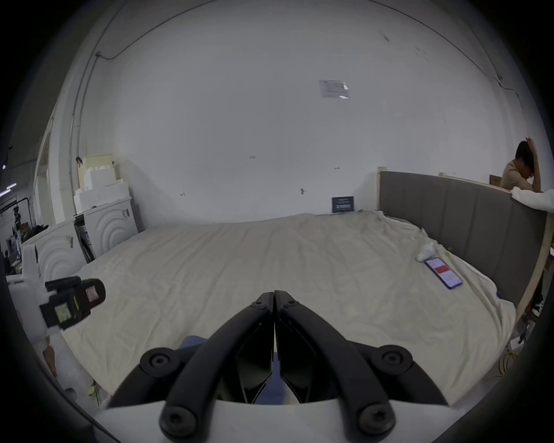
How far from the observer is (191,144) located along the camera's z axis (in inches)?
43.46

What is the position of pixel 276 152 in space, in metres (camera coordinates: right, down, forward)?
(-0.005, -0.498, 1.103)

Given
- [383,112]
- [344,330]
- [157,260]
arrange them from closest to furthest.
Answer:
[344,330] → [157,260] → [383,112]

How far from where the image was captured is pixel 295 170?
1134 millimetres

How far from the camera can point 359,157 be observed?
1069 mm

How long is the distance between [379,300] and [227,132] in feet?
4.273

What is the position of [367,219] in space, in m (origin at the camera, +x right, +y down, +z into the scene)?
(0.554, -0.016, 0.915)

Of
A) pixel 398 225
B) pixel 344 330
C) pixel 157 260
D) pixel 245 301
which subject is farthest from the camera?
pixel 398 225

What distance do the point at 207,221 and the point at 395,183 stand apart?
1401mm

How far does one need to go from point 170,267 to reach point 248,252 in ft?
1.168

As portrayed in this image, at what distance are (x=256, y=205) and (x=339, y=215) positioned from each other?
607 millimetres

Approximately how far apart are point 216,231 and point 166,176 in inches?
29.62

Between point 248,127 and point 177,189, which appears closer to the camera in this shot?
point 248,127

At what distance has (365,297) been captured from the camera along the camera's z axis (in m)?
0.374

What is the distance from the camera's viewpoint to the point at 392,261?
487 mm

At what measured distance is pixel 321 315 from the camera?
34.7cm

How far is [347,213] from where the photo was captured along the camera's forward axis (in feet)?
3.695

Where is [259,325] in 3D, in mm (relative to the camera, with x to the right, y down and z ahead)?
(-9, 51, 71)

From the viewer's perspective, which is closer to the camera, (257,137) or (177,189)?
(257,137)

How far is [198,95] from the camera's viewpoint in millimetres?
972

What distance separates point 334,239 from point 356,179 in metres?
0.650

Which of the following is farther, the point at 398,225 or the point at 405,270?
the point at 398,225

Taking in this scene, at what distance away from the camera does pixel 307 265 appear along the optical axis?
1.836 ft
